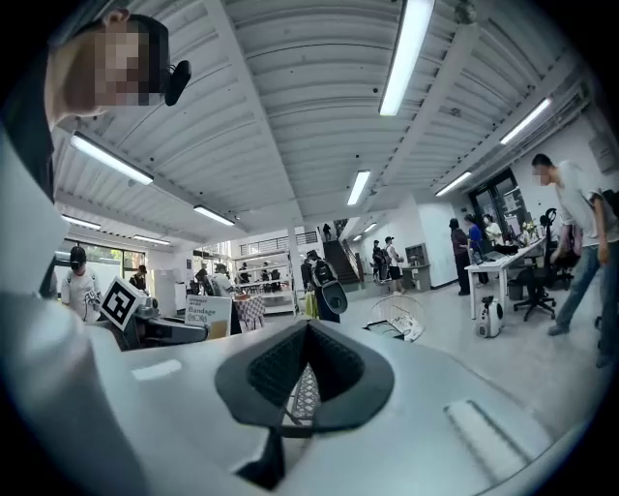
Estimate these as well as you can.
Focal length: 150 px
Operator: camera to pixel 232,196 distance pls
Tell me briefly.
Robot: The camera is 2.79 m from pixel 232,196.
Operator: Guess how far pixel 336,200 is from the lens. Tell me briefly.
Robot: 3.82 m.
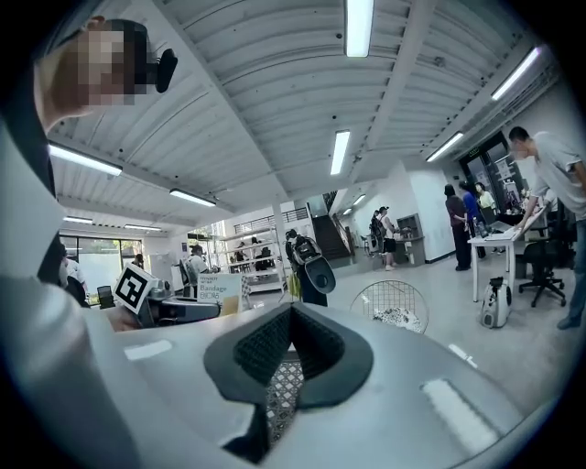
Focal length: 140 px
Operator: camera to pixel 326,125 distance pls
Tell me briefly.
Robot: The camera is 1.82 m from pixel 326,125.
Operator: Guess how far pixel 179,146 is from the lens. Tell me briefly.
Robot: 1.49 m.
